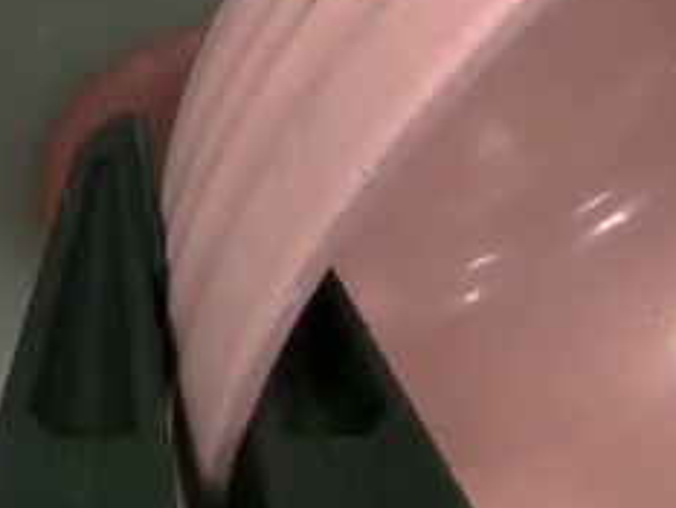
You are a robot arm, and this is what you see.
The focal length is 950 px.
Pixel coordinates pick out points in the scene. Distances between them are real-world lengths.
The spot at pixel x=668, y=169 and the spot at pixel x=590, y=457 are 0.047 meters apart.
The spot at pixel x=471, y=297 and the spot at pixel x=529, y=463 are 0.028 meters apart.
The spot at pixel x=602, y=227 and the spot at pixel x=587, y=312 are 0.014 meters apart.
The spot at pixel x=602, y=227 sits 0.164 meters from the camera.
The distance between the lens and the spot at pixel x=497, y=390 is 0.162 meters.
